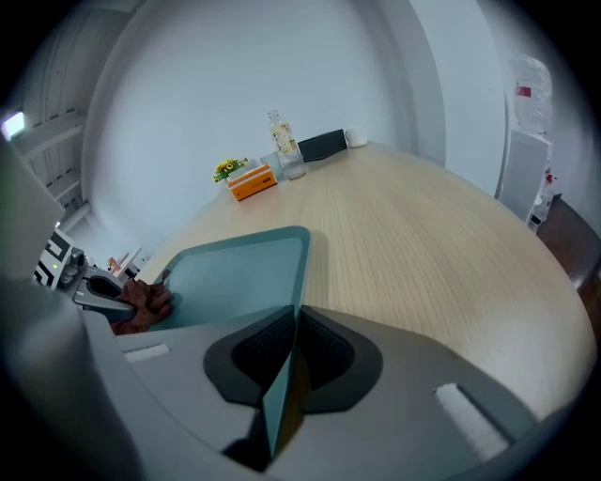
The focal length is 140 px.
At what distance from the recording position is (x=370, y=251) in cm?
13.6

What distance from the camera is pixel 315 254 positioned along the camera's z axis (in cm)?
16.1

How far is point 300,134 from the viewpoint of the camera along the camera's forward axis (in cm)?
69.0

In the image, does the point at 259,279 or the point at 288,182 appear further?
the point at 288,182

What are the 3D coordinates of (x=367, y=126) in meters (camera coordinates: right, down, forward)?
(0.367, -0.615, 0.611)

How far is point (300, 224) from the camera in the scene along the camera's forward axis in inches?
8.76

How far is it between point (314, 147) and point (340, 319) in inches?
25.99

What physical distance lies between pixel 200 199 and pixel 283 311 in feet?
4.183

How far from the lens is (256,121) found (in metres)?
0.654

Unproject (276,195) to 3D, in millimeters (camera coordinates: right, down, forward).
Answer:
(-64, -117, 371)

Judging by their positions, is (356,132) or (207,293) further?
(356,132)

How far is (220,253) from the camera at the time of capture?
222 mm

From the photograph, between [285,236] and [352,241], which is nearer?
[352,241]

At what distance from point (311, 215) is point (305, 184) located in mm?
169

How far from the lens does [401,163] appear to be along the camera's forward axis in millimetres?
280

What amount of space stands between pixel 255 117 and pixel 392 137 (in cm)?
78.6

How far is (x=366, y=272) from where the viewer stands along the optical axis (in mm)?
120
